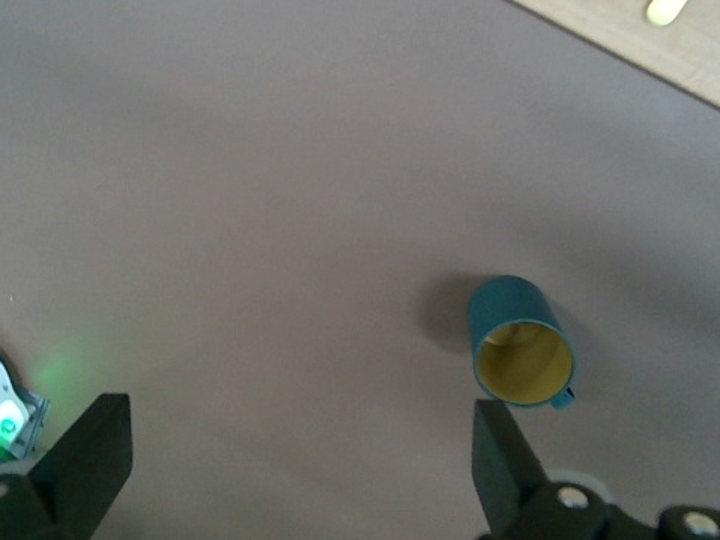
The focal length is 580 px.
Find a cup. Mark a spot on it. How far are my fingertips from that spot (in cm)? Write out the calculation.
Where the fingertips would meet: at (303, 429), depth ~ 16.4 cm
Cup: at (523, 357), depth ~ 54.4 cm
Ahead = object depth - fingertip depth = 54.4 - 16.4 = 38.0 cm
Right of the fingertips ~ 18.2 cm
Down from the fingertips ~ 7.6 cm
Straight-line distance = sqrt(ahead**2 + right**2 + down**2) = sqrt(38.0**2 + 18.2**2 + 7.6**2) = 42.8 cm
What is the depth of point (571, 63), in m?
0.493
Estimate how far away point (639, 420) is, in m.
0.580
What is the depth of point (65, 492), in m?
0.116
